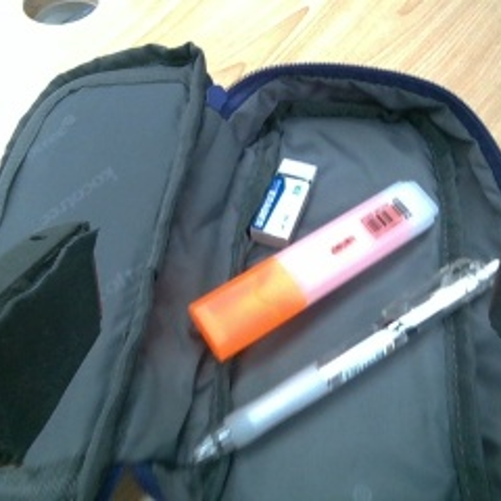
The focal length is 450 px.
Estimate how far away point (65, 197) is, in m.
0.194
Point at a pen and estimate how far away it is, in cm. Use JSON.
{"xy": [345, 360], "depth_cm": 16.9}
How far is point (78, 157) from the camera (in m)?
0.203
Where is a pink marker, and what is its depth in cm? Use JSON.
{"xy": [316, 266], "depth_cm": 18.1}
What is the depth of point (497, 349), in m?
0.185
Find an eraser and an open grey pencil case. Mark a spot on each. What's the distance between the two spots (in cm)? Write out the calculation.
Eraser: at (284, 201), depth ≈ 20.6 cm
Open grey pencil case: at (86, 168), depth ≈ 19.9 cm
Gap across the image ≈ 8.9 cm
Depth gap = 20.6 - 19.9 = 0.7 cm
Distance = sqrt(gap across the image^2 + depth gap^2) = sqrt(8.9^2 + 0.7^2) = 8.9 cm
